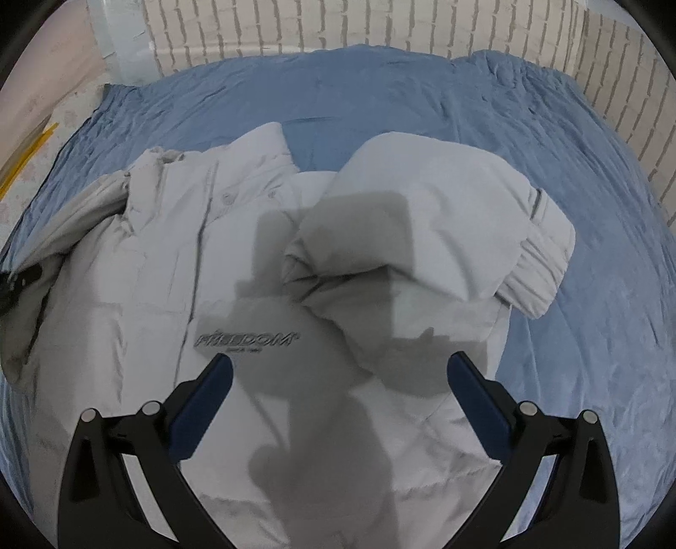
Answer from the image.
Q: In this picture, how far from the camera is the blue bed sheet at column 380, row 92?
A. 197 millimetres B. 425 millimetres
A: B
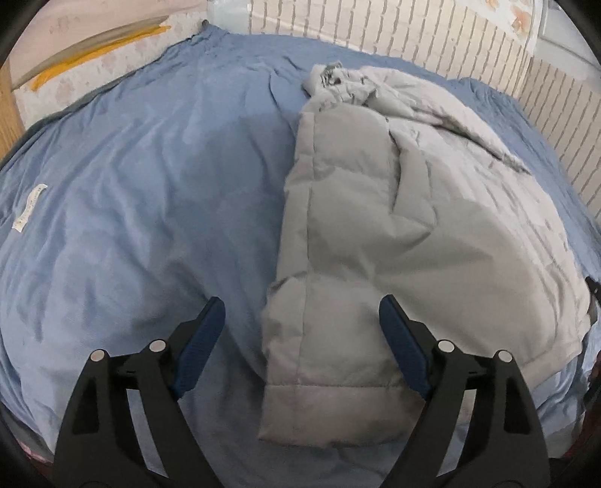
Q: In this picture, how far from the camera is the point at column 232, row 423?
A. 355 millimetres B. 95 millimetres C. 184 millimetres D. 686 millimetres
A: B
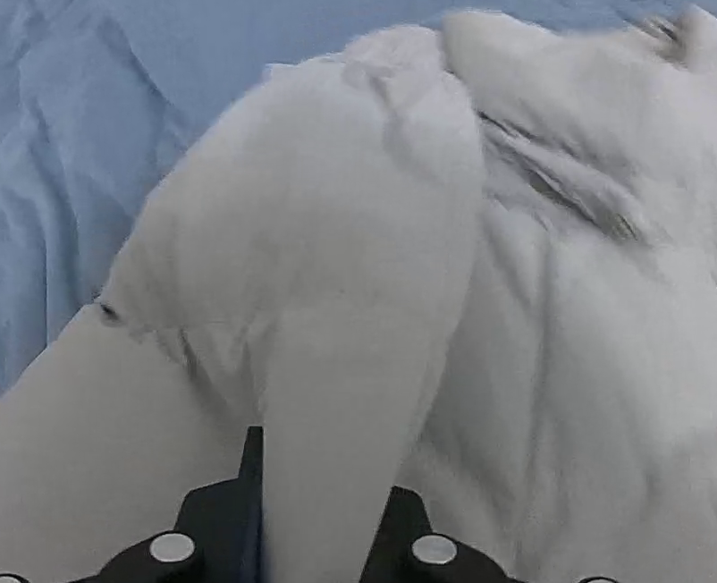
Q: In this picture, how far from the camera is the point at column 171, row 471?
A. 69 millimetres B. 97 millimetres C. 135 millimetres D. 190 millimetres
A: C
